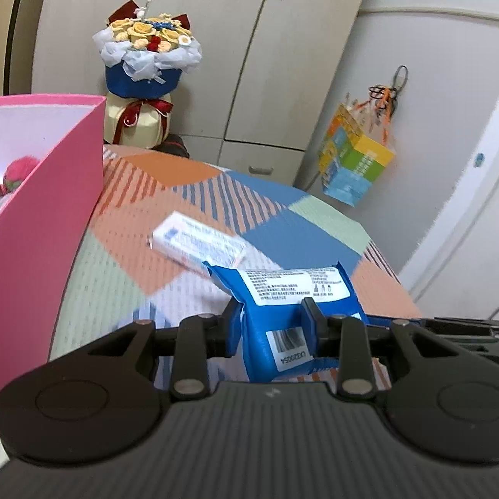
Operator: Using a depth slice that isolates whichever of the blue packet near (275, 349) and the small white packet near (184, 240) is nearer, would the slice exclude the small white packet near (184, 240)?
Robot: yes
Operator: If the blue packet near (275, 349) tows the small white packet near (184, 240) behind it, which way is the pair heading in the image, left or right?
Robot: right
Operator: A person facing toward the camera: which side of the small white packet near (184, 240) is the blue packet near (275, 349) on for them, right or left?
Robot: left
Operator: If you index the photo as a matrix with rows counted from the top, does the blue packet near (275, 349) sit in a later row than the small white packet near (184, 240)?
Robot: yes
